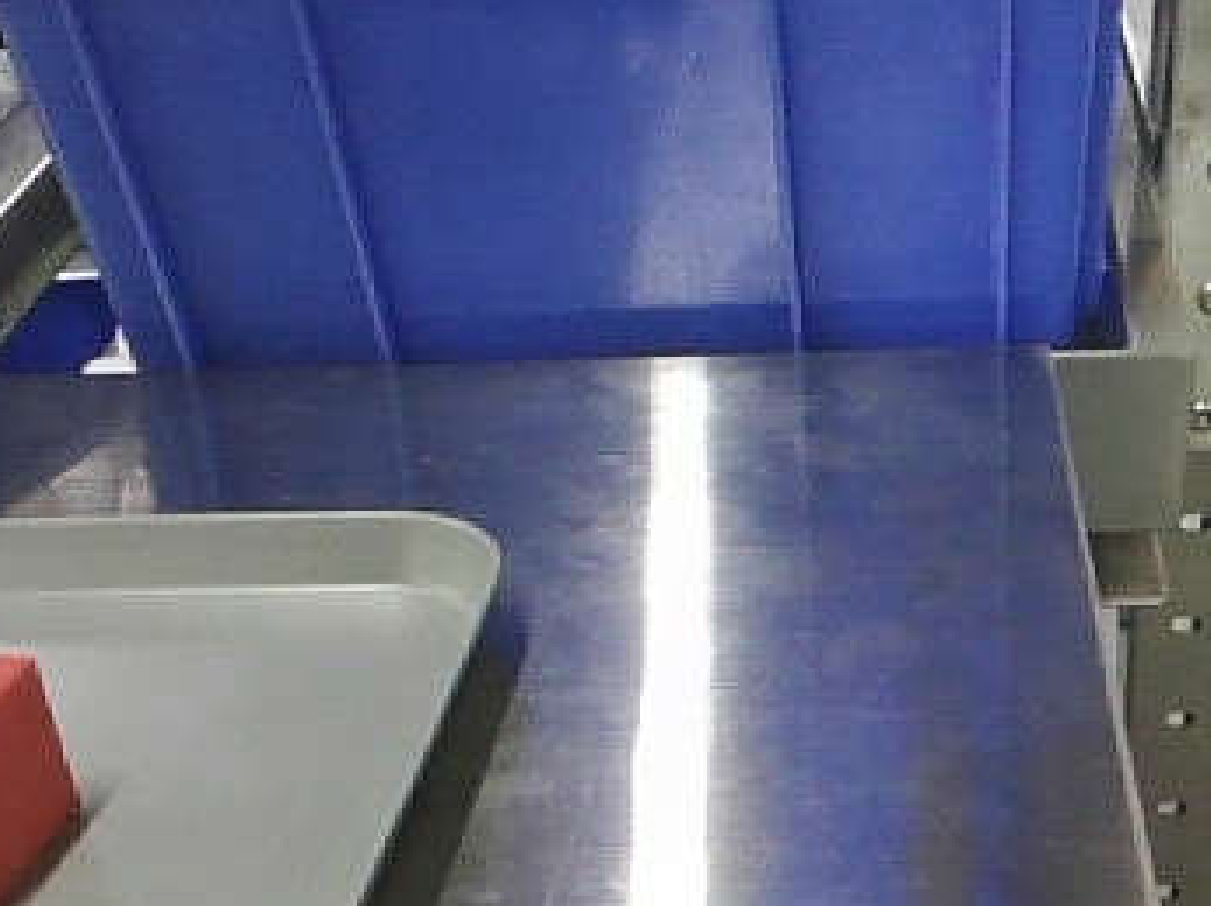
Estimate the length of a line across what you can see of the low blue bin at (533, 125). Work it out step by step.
Actual span ≈ 31.6 cm
Opposite edges: (47, 125), (1107, 125)
Span in pixels = 1107 − 47 = 1060 px
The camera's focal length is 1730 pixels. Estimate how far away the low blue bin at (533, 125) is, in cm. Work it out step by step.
Distance = focal length × actual span / span in pixels = 1730 × 31.6 / 1060 = 51.6 cm
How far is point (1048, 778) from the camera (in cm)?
35.0
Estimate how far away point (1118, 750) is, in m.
0.36
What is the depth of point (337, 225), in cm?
53.9
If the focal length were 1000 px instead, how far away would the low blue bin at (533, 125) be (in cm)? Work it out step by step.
Distance = focal length × actual span / span in pixels = 1000 × 31.6 / 1060 = 29.8 cm
